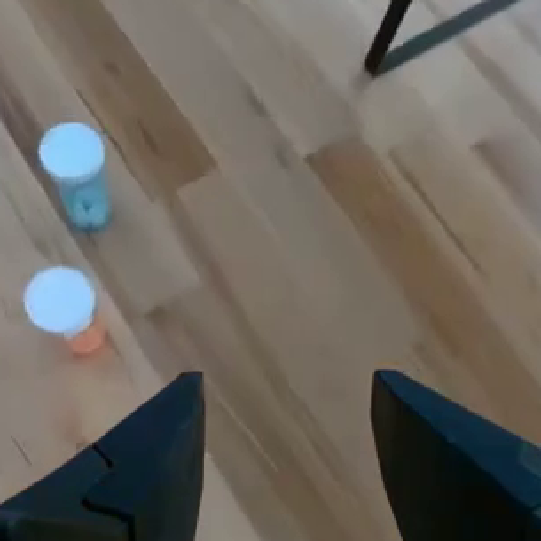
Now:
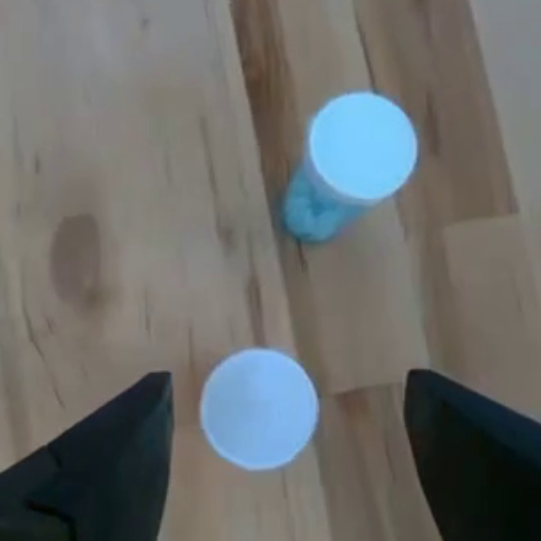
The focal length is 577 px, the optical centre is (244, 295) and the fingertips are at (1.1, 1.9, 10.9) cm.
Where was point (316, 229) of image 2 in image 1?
[92, 218]
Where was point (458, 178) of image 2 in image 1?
[174, 161]
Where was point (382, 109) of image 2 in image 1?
[77, 127]
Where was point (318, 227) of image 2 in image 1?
[93, 216]
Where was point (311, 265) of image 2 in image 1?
[99, 243]
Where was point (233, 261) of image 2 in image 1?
[51, 259]
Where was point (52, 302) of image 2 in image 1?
out of view
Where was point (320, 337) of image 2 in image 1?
[122, 285]
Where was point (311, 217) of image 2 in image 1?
[85, 212]
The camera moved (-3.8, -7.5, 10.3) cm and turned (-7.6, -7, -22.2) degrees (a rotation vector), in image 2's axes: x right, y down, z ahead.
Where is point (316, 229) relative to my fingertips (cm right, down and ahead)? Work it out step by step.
Match in image 1: (92, 218)
Lens distortion: small
Corrected for the turn = (92, 218) rotated by (7.6, 7, 22.2) degrees = (215, 103)
Shift in y = 103 - 229 = -126 px
Pixels from centre = 103 - 295 = -192 px
Depth = (focal length × move down - pixels from centre × move ahead) / shift = (577 × (-7.5) - (-192) × 10.3) / (-126) = (-4327.5 - (-1977.6)) / (-126) = -2349.9 / (-126) = 18.7 cm
Right of the camera = (x - centre x) × depth / focal length = (316 - 244) × 18.7 / 577 = 2.3 cm
Down from the camera = (y - centre y) × depth / focal length = (229 - 295) × 18.7 / 577 = -2.1 cm
Offset = (right, down, depth) - fingertips = (2.3, -2.1, 18.7) - (1.1, 1.9, 10.9) = (1.2, -4.0, 7.8) cm
Between the fingers? no
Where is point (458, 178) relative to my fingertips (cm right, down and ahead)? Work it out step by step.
Match in image 1: (174, 161)
Lens distortion: small
Corrected for the turn = (174, 161) rotated by (7.6, 7, 22.2) degrees = (315, 76)
Shift in x = 315 - 458 = -143 px
Pixels from centre = 315 - 244 = 71 px
Depth = (focal length × move right - pixels from centre × move ahead) / shift = (577 × (-3.8) - 71 × 10.3) / (-143) = (-2192.6 - 731.3) / (-143) = -2923.9 / (-143) = 20.4 cm
Right of the camera = (x - centre x) × depth / focal length = (458 - 244) × 20.4 / 577 = 7.6 cm
Down from the camera = (y - centre y) × depth / focal length = (178 - 295) × 20.4 / 577 = -4.1 cm
Offset = (right, down, depth) - fingertips = (7.6, -4.1, 20.4) - (1.1, 1.9, 10.9) = (6.5, -6.0, 9.5) cm
Between the fingers? no
